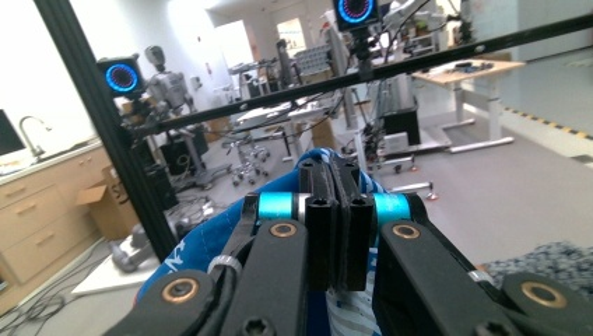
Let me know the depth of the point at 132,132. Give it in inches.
48.3 inches
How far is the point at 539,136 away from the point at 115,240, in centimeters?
375.0 centimeters
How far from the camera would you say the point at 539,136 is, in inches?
99.0 inches
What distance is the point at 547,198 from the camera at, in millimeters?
1736 millimeters
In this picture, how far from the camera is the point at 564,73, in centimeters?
411.0 centimeters
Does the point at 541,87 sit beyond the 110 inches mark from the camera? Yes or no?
Yes
